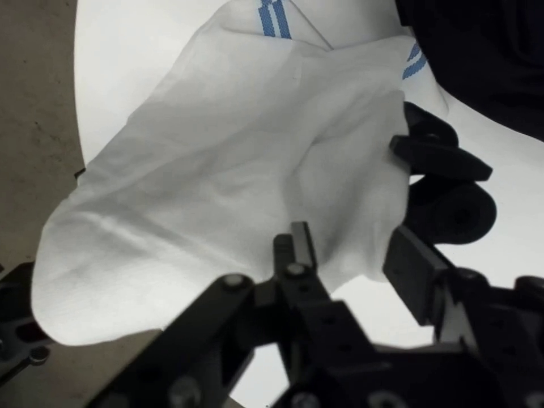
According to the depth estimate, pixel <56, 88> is 1.169 m from the camera.
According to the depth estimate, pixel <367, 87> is 0.203 m from the camera.
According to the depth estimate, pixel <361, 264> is 0.158 m from the camera.
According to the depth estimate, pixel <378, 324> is 0.488 m from the camera.
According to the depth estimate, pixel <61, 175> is 1.265 m from the camera.
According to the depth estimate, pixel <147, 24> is 0.386 m from the camera.
